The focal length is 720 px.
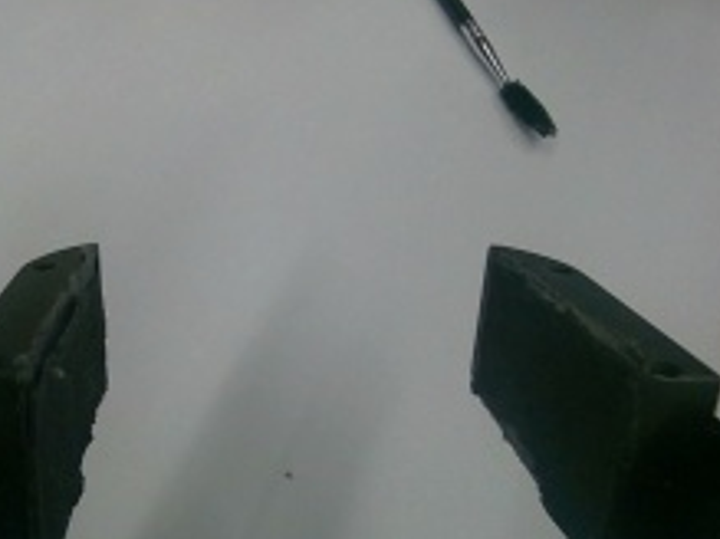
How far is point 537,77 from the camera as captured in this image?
0.265 m

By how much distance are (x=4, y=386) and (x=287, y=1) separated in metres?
0.224

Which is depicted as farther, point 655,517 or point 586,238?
point 586,238

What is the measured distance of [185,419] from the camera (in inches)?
6.85

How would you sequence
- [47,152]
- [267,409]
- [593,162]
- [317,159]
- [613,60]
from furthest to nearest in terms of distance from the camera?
1. [613,60]
2. [593,162]
3. [317,159]
4. [47,152]
5. [267,409]

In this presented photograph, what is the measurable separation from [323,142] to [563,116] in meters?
0.086

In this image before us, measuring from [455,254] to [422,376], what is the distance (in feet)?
0.136

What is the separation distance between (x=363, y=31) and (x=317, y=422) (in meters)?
0.148

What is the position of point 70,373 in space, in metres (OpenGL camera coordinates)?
(-0.033, -0.012, -0.078)

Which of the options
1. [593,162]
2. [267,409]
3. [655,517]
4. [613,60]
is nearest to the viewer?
[655,517]

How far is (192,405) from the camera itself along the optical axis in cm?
17.6

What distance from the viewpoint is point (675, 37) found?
0.962ft

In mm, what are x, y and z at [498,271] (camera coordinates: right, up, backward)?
(18, 0, -101)

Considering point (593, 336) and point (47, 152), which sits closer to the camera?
point (593, 336)

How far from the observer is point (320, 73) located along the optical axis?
245mm

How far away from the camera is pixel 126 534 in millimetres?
158

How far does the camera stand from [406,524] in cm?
17.5

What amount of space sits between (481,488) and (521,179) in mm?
101

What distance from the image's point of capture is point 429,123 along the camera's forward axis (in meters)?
0.244

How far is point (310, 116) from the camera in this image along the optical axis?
23.4cm

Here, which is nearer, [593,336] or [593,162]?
[593,336]

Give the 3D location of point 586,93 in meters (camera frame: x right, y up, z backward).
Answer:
(0.078, 0.062, -0.266)

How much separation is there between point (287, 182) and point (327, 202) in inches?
0.53
